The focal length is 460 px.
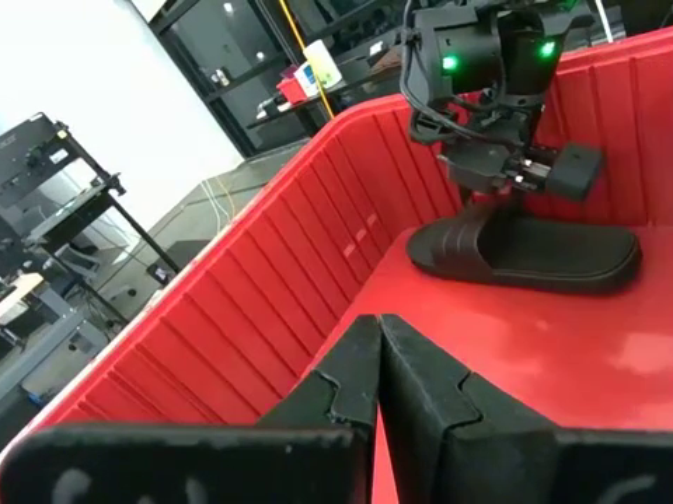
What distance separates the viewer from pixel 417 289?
23.71 inches

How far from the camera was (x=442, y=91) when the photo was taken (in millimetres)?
368

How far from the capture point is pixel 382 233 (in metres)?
0.68

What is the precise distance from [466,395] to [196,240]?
428.9 centimetres

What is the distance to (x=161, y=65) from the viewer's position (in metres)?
5.04

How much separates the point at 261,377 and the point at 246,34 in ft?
16.29

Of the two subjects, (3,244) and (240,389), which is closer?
(240,389)

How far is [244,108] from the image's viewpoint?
542.6 centimetres

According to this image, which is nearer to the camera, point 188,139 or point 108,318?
point 108,318

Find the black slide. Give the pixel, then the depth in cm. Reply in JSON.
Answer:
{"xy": [527, 252], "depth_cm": 51.1}

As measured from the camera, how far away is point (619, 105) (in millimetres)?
426

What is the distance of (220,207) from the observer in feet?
14.97

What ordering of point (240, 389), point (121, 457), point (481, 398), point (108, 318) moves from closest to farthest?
point (121, 457)
point (481, 398)
point (240, 389)
point (108, 318)

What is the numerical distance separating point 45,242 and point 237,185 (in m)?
2.22

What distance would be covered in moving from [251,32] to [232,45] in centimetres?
34.9

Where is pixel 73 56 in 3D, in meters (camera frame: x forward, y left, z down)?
(4.297, 2.499, -1.858)

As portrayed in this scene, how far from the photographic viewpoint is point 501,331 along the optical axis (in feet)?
1.59

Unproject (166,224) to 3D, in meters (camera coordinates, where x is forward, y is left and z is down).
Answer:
(5.063, 1.901, -0.303)
